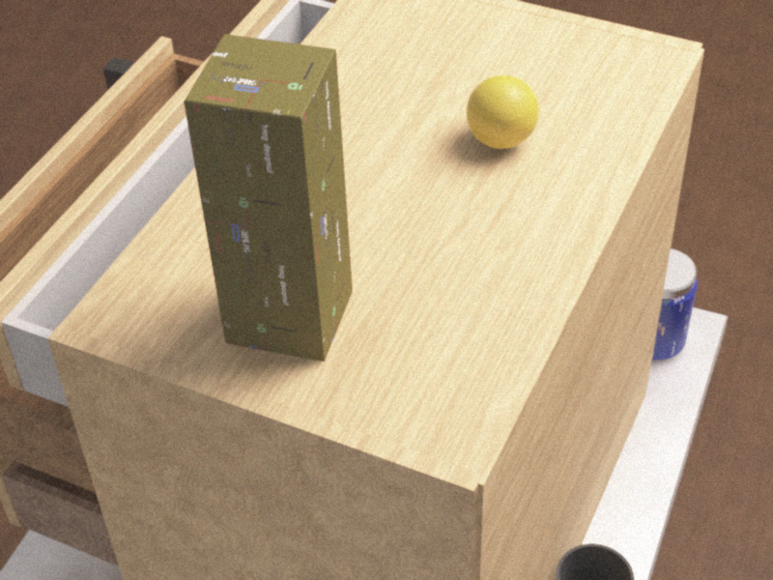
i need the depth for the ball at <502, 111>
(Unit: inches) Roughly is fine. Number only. 40
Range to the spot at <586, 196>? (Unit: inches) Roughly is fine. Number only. 40
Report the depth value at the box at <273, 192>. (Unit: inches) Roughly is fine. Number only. 32
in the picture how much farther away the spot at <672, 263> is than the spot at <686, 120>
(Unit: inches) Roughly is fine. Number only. 11
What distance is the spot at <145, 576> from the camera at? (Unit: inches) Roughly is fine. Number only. 44
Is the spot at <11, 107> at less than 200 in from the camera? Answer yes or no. yes
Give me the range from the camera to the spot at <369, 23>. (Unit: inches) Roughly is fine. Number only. 47
